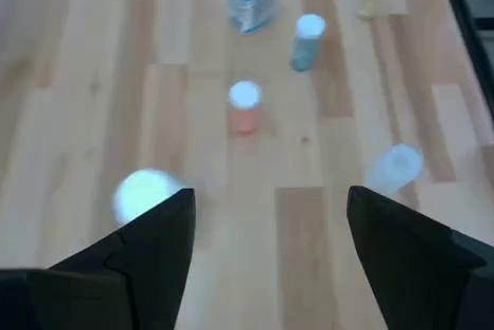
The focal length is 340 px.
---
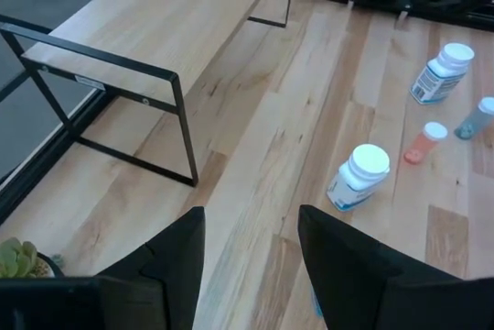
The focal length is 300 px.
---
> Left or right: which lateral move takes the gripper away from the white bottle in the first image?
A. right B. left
B.
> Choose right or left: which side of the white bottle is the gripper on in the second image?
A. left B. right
A.
